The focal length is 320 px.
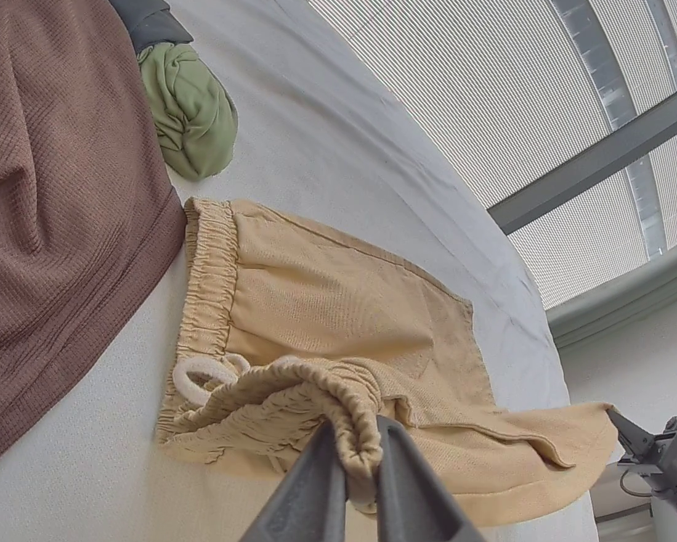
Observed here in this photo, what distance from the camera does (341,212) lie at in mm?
376

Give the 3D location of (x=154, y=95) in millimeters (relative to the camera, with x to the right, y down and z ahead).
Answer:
(-144, -133, 206)

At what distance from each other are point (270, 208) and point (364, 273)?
11.5 cm

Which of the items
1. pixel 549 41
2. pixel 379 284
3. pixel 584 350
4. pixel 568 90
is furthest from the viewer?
pixel 584 350

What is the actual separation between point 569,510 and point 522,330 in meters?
0.468

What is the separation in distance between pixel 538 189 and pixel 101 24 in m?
1.534

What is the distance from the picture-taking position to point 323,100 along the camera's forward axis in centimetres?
48.4

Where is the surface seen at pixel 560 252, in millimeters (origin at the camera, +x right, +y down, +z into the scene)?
(1105, -84, 1373)

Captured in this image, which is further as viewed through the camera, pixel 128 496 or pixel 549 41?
pixel 549 41

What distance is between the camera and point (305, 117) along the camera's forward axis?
0.414 meters

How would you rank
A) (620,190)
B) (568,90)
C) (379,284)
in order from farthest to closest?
1. (620,190)
2. (568,90)
3. (379,284)

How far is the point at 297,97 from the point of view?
16.51 inches

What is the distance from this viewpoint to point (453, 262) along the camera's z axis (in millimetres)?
591

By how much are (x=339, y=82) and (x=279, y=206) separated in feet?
1.437

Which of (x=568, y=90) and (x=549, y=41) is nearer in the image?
(x=549, y=41)

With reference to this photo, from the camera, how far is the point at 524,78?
37.80 inches

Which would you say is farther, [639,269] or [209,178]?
[639,269]

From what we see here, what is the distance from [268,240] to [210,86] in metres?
0.148

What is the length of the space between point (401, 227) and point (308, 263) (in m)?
0.279

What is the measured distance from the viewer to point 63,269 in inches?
5.04

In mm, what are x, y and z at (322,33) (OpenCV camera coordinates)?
(-48, -617, 704)

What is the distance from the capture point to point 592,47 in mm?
791

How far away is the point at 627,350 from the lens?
132.8cm
